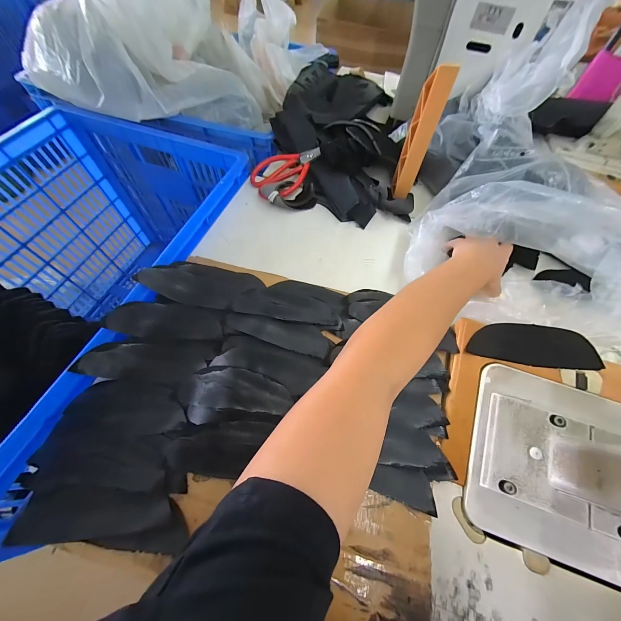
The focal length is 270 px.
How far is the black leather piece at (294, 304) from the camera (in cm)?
38.7
